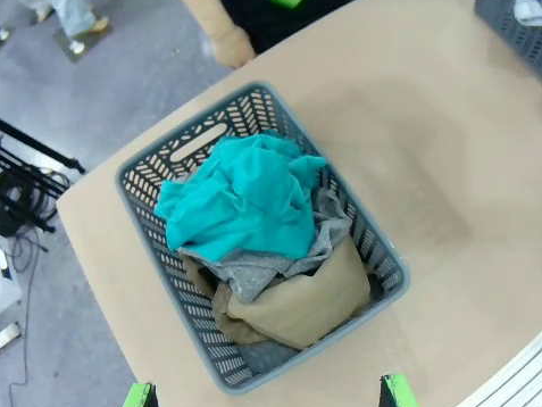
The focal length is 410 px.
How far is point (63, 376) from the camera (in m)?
1.472
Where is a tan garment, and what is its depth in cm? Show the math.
Pixel: (299, 309)
Opposite edges: (255, 328), (365, 272)
Size in the image = √((365 - 255)² + (328 - 272)²) = 123 px
True size ≈ 13.7 cm
Distance = focal length · true size / size in the image = 410 · 13.7 / 123 = 45.7 cm
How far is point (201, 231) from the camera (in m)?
0.372
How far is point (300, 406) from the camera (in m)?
0.489
